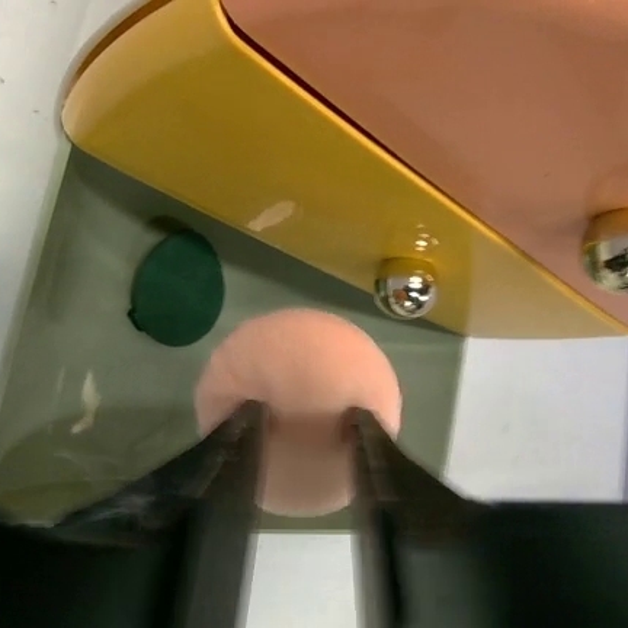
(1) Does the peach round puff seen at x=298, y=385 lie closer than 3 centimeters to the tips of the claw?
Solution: yes
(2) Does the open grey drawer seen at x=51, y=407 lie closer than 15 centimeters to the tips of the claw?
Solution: yes
